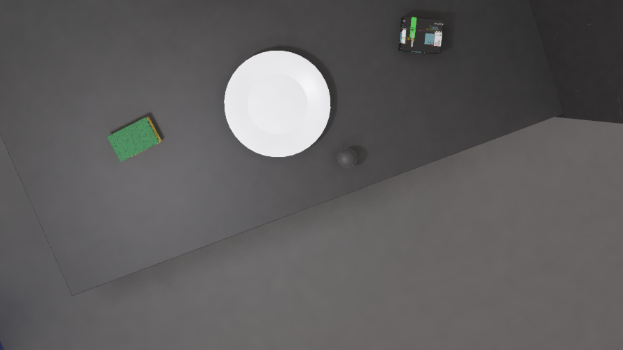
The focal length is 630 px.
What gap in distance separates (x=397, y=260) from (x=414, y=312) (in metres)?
0.21

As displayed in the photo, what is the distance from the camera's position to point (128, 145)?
1349 mm

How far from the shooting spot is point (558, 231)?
225.3 centimetres

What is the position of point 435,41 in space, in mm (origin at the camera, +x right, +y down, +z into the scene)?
(267, -288, 1361)

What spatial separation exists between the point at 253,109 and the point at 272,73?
88mm

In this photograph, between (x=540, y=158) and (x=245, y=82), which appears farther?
(x=540, y=158)

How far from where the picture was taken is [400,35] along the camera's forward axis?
1.37 metres

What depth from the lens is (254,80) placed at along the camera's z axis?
1.37 m

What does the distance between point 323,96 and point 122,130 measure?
1.430 feet

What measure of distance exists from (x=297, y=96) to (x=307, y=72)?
0.190 feet

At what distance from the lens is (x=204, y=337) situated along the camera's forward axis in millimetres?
2233

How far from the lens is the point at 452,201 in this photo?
221.6 cm

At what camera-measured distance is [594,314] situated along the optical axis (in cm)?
230.3

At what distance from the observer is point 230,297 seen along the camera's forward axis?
2.22 meters

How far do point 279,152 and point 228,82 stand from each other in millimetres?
185

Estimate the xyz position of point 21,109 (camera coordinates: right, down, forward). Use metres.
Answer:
(-0.624, -0.141, 1.360)

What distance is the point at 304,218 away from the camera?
2.19 m

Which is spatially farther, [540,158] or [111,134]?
[540,158]

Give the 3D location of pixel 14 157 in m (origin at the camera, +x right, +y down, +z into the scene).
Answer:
(-0.644, -0.037, 1.373)

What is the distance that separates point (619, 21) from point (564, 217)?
1.30 m
